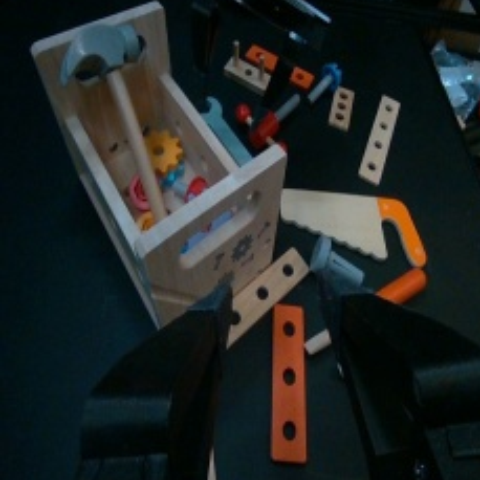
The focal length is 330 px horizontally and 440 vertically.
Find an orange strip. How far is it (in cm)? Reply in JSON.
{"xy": [290, 445], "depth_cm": 27.8}
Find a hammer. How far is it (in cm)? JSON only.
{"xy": [99, 51], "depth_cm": 27.7}
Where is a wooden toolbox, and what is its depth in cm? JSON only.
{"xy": [168, 275], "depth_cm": 22.8}
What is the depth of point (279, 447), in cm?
27.7
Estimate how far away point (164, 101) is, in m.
0.382
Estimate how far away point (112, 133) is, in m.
0.368
